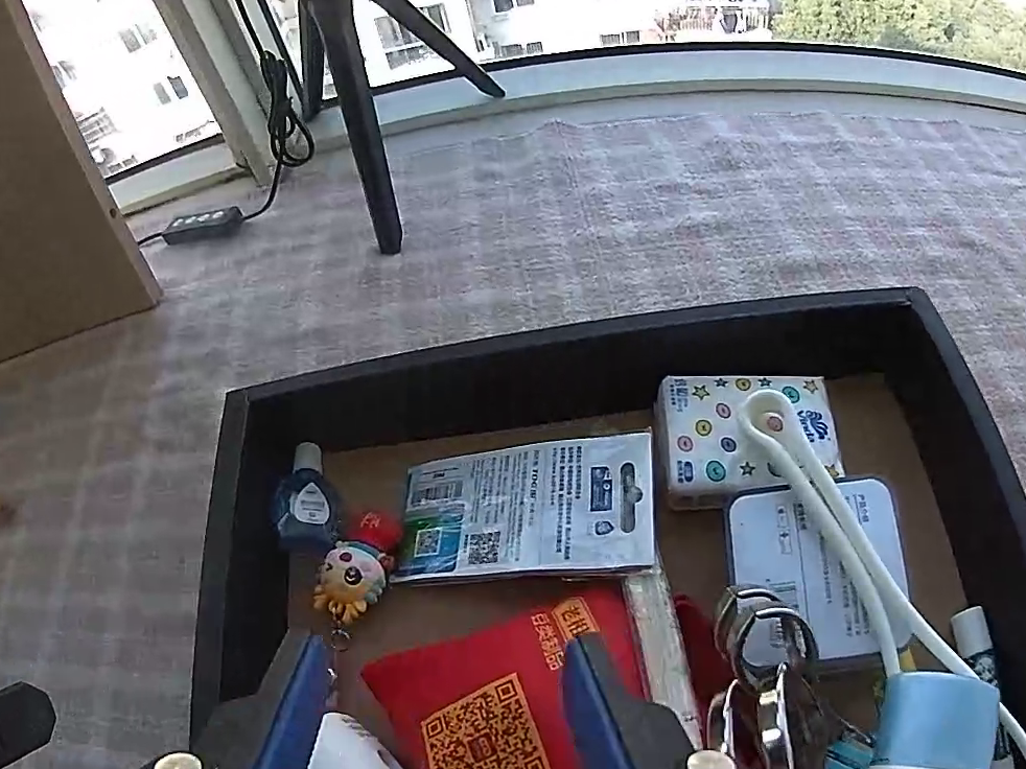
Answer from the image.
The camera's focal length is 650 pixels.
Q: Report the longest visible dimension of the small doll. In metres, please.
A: 0.047 m.
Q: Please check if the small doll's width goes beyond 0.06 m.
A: No.
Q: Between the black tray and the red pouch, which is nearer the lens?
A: The red pouch.
